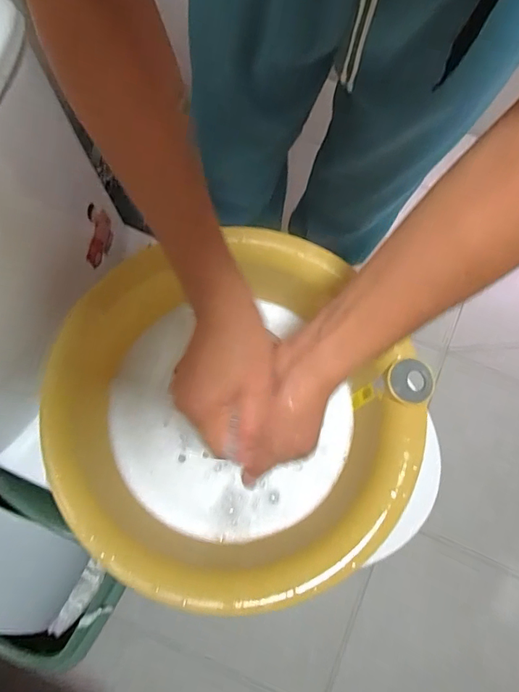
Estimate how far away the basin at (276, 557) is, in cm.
46.7
